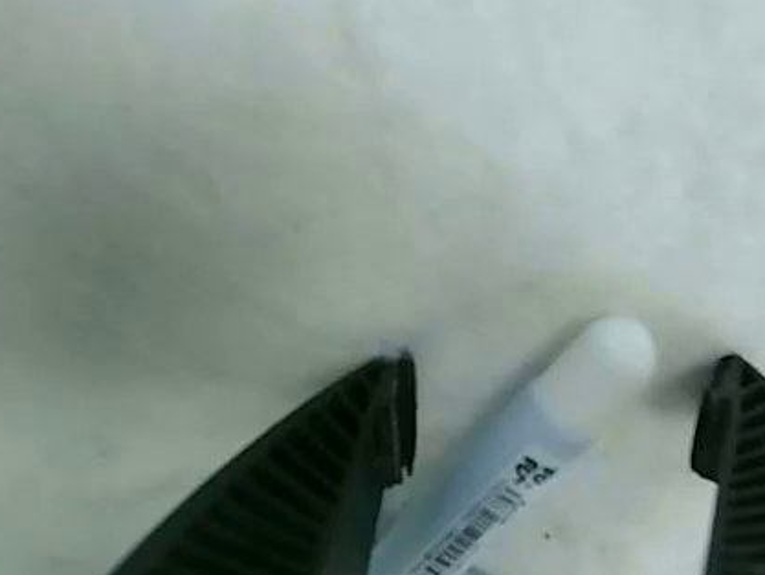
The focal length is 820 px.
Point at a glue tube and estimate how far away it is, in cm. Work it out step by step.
Position in the image: (520, 452)
Edges: (456, 465), (509, 518)
Apparent span = √((509 - 456)² + (518 - 465)²) = 75 px
Actual span ≈ 1.2 cm
Distance from the camera = focal length × actual span / apparent span = 820 × 1.2 / 75 = 13.1 cm
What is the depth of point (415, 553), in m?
0.14
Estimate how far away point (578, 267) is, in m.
0.12
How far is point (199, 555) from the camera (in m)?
0.09
